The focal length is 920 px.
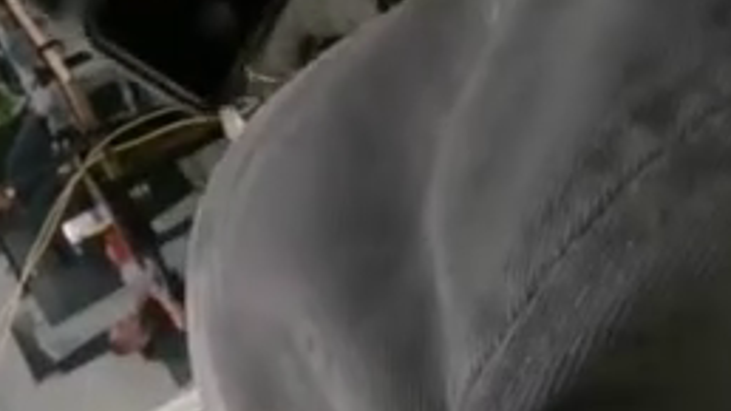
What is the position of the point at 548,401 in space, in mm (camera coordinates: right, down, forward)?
(21, 22, 103)

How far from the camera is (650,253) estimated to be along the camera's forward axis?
0.328 ft

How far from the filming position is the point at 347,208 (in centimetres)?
13.0

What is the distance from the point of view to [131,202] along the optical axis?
484.4cm

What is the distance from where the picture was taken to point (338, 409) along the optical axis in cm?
12.6

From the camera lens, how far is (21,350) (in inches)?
181.41

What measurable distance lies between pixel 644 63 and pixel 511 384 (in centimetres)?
3.9

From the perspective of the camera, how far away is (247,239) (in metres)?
0.139

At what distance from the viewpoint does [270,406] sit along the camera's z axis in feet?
0.448

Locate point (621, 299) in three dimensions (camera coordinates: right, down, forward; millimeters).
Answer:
(28, 10, 100)

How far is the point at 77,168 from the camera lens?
4.839 meters

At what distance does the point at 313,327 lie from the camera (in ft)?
0.425

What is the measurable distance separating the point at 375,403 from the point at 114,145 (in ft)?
16.451

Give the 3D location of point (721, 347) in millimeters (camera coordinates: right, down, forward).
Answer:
(41, 16, 104)

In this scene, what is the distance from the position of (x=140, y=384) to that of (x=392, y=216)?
4778 millimetres

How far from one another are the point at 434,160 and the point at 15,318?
4.894m
